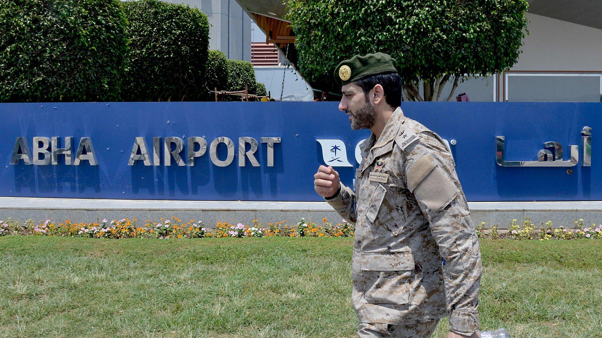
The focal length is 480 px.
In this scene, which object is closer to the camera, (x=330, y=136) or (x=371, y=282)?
(x=371, y=282)

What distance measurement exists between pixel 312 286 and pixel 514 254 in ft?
8.18

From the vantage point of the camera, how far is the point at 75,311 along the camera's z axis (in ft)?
12.5

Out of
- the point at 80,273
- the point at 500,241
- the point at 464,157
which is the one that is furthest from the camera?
the point at 464,157

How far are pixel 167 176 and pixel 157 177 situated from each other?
163 mm

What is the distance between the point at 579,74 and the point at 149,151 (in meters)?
12.4

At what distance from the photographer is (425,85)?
34.3 feet

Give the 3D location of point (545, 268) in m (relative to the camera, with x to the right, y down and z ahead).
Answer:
(2.46, 1.01, 4.83)

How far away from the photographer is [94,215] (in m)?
6.91

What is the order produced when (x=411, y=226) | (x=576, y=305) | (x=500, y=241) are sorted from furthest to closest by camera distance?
(x=500, y=241) > (x=576, y=305) > (x=411, y=226)

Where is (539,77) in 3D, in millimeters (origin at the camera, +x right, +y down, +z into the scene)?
(6950, -2659, 13938)

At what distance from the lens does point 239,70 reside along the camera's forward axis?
24.6 meters

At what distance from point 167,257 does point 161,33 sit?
10.5 m

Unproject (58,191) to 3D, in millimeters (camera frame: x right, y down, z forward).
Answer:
(-3977, 369, 7840)

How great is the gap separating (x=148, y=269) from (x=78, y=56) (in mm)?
4742

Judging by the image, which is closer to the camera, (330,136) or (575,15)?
(330,136)

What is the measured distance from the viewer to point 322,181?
214cm

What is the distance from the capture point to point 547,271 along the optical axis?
473cm

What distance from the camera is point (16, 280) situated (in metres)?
4.46

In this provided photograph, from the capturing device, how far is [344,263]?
5.01m

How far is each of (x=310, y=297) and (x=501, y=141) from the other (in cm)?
462

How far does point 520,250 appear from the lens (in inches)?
216

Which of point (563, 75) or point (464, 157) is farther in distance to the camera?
point (563, 75)
